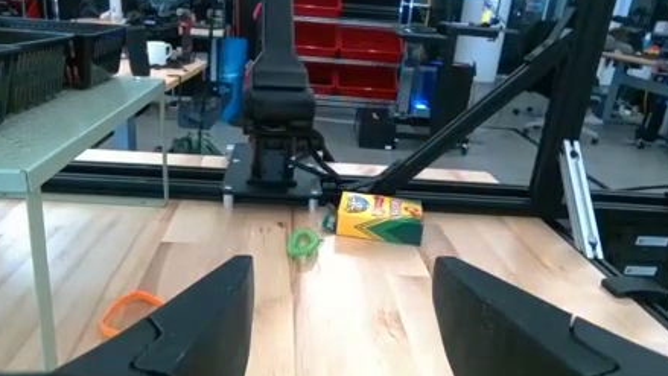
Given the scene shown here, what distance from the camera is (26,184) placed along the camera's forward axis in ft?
0.84

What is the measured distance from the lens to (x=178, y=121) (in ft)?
8.12

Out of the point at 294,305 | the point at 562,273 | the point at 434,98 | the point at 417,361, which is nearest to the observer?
the point at 417,361

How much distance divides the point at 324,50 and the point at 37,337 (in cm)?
362.0

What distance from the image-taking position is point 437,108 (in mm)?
3592

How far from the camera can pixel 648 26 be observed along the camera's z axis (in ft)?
13.47

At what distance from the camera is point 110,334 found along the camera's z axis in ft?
1.19

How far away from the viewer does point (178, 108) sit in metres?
2.51

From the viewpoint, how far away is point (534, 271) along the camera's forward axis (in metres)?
0.53

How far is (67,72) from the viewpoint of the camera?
0.45 metres

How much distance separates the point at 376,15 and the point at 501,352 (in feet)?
12.87

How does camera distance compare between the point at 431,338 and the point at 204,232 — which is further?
the point at 204,232

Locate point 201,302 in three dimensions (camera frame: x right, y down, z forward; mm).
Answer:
(-22, 19, 81)

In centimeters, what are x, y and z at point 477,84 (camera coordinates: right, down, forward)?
(114.3, -83.2, 406.2)

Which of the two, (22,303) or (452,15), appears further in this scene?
(452,15)

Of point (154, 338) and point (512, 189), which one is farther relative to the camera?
point (512, 189)

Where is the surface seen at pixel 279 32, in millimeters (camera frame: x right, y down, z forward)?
(-68, -190, 603)

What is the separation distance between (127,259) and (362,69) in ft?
11.59

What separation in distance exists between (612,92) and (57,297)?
4.84 metres

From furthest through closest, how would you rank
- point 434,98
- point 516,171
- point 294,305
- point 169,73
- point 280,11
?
point 434,98
point 516,171
point 169,73
point 280,11
point 294,305

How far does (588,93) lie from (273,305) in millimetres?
459

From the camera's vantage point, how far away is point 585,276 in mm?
530

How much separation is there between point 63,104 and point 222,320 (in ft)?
1.31
